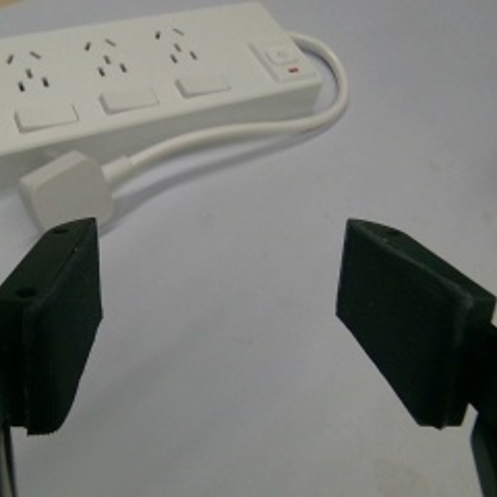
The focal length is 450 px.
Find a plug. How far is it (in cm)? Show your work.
Position in the image: (63, 189)
Edge pixels: (32, 215), (104, 178)
Size in the image = √((104 − 32)² + (215 − 178)²) = 81 px
True size ≈ 3.6 cm
Depth = focal length × true size / size in the image = 450 × 3.6 / 81 = 20.0 cm
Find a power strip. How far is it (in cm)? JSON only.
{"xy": [100, 88], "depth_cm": 24.2}
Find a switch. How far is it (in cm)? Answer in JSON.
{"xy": [125, 100], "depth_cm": 23.7}
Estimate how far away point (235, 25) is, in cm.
28.6
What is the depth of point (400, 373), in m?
0.086
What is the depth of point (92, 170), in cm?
20.5
